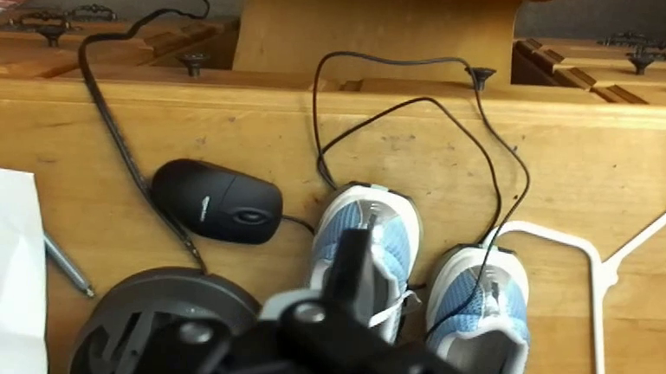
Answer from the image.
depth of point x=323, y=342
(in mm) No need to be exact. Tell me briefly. About 108 millimeters.
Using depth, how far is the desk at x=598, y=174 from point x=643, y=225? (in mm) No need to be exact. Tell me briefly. Around 65 millimeters, point to point.
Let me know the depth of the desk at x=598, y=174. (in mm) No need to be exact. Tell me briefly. Around 514 millimeters.
